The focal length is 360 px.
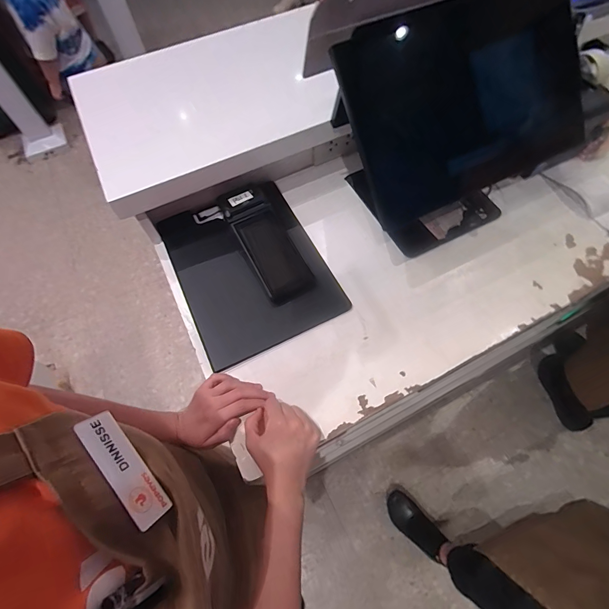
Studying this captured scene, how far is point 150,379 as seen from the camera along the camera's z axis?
1.392 metres

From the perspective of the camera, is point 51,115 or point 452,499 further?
point 51,115

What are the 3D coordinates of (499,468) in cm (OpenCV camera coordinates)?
(66.6, 55.8, 124.0)

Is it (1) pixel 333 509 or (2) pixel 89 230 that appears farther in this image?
(2) pixel 89 230

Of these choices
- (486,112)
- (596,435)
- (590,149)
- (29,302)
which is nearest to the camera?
(486,112)

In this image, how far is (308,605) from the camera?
110.0 cm

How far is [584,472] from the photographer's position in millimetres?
1212

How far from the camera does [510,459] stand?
1.251 metres

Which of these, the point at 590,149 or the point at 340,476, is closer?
the point at 590,149

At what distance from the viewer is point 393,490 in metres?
1.200

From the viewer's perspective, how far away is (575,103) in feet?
1.747

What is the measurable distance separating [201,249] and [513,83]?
530 mm

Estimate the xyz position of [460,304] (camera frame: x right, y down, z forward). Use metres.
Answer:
(0.251, -0.001, 0.578)

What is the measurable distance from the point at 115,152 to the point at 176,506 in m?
0.979

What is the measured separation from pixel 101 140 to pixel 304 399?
83.7cm

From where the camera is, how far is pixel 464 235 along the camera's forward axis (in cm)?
63.6

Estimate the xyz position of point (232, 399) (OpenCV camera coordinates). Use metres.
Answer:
(-0.099, 0.130, 0.494)

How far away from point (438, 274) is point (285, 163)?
0.355 m

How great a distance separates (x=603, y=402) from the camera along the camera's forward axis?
2.931ft

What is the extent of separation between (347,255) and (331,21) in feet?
1.095

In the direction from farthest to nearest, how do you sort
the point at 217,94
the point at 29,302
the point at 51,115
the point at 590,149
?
the point at 51,115
the point at 29,302
the point at 217,94
the point at 590,149

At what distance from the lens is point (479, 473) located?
4.053 feet

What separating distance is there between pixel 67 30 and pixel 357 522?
6.400ft
